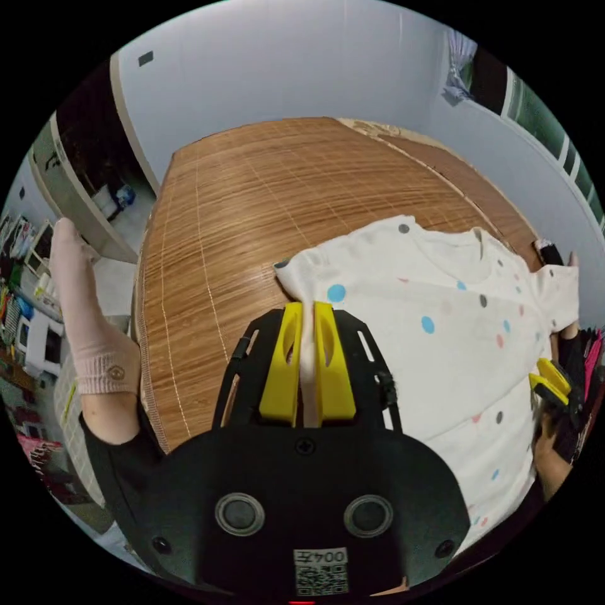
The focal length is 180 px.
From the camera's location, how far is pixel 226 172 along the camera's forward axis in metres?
0.40

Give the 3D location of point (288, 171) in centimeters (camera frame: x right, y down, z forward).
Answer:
(-4.1, -36.5, 39.2)

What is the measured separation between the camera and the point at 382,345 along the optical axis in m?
0.20

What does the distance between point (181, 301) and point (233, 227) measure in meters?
0.16

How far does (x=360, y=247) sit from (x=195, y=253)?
0.28 metres

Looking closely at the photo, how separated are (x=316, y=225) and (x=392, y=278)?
0.16m

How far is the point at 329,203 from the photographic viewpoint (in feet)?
1.07

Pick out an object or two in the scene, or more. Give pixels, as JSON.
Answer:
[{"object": "window", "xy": [542, 120]}]

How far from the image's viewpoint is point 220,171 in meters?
0.41

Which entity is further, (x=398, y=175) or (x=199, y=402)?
(x=398, y=175)

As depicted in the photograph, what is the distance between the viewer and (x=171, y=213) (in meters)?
0.33

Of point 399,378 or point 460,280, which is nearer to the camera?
point 399,378

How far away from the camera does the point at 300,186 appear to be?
1.169 ft

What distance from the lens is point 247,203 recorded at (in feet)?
1.07

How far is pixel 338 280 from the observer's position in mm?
227

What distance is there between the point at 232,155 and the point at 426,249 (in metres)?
0.69

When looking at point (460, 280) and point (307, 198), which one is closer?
point (460, 280)

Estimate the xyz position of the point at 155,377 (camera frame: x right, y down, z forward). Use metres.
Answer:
(-0.208, 0.096, 0.186)
